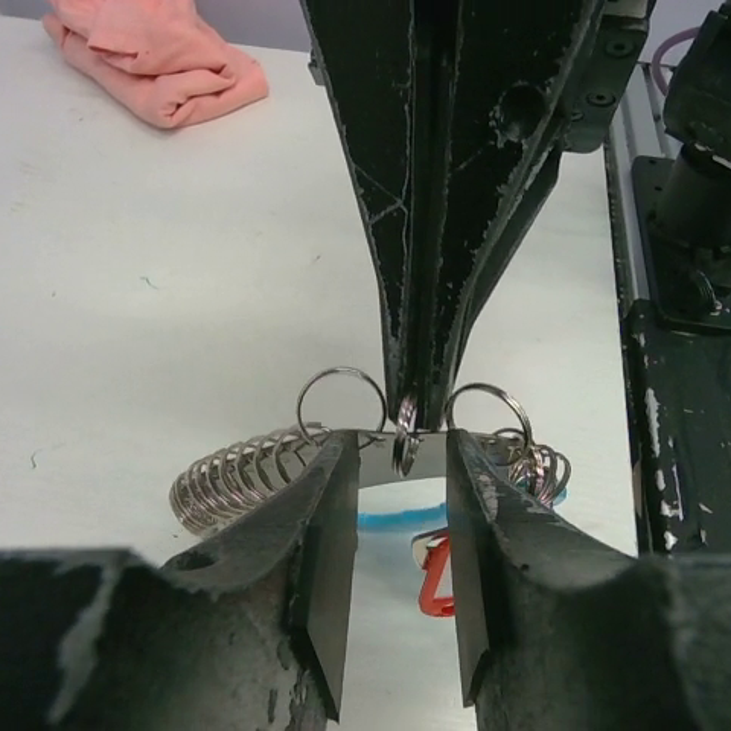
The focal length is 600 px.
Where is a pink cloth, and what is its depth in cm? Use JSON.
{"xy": [165, 64], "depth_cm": 49.9}
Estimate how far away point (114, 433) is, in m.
0.314
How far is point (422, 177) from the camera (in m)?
0.109
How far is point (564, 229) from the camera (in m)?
0.447
